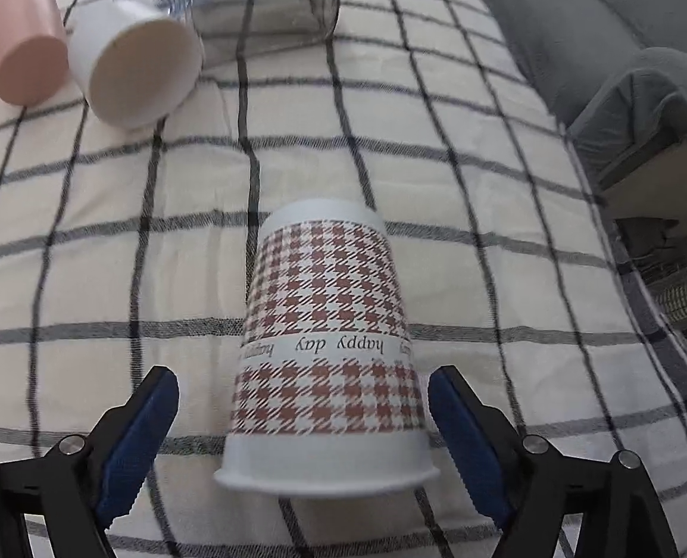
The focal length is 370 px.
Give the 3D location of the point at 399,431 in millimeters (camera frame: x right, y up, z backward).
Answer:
(16, -41, -93)

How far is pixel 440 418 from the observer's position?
10.6 cm

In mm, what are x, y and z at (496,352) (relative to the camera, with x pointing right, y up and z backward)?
(79, -37, -173)

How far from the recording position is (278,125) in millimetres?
191

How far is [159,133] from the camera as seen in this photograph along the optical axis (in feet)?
0.579

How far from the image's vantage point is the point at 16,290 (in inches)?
5.32

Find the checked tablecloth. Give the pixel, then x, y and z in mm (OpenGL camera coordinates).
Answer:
[9, 239], at (-187, 22, -141)

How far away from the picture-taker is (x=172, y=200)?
0.545ft

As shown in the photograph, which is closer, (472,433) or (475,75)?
(472,433)

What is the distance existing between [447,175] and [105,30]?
0.202m

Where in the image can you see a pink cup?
(18, 42)

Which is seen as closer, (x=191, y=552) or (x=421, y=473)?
(x=421, y=473)

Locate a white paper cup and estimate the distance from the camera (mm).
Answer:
(328, 352), 98 mm

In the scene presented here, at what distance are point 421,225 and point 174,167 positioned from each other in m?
0.133

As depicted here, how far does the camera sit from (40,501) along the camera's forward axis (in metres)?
0.047

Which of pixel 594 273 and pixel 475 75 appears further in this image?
pixel 475 75

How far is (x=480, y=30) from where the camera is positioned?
26.4cm

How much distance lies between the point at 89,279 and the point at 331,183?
0.434 feet

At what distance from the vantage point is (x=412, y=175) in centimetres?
19.6

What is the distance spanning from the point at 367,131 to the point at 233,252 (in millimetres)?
105
